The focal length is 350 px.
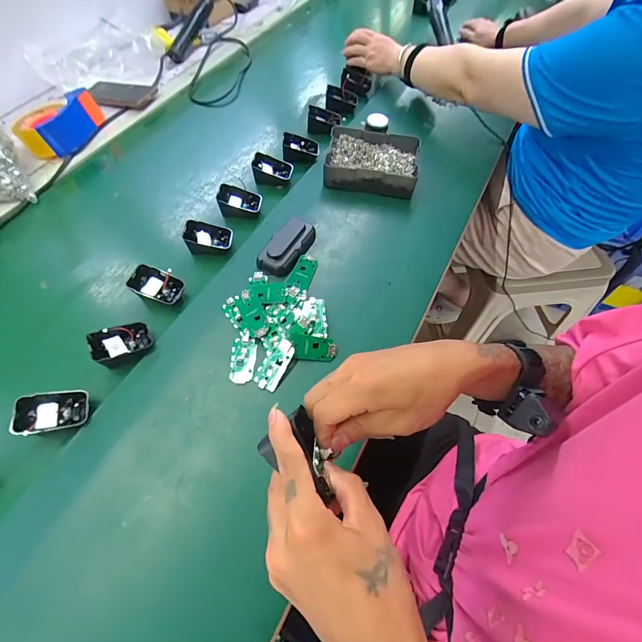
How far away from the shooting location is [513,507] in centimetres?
31.7

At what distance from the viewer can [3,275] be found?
23.49 inches

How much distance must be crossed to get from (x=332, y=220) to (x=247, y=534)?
0.46m

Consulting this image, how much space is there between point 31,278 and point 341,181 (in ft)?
1.88

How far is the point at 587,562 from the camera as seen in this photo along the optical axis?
21.8 cm

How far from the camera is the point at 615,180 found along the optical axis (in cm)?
59.9

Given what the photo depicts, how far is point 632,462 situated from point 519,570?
0.12m

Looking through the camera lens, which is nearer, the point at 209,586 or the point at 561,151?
the point at 209,586

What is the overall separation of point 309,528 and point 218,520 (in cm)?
22.3

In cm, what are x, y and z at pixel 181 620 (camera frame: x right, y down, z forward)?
(-13.3, 28.6, 33.4)

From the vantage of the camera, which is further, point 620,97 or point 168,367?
point 620,97

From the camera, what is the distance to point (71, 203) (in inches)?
29.73

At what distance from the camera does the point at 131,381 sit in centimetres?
43.3

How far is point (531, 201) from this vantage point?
0.72 metres

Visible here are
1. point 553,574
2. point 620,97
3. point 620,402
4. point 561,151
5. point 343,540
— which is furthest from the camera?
point 561,151

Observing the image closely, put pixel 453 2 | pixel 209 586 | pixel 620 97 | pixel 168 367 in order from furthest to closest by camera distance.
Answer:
pixel 453 2 > pixel 620 97 > pixel 168 367 > pixel 209 586

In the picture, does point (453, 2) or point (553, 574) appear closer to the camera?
point (553, 574)

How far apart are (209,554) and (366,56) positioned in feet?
3.14

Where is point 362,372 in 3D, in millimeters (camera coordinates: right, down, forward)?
(31, 38, 259)

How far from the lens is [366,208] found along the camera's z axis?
0.61 meters

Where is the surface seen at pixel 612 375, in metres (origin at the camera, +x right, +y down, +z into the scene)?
(0.262, 0.049, 0.314)

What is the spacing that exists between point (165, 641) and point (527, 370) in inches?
16.35

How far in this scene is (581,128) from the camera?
57.1 centimetres
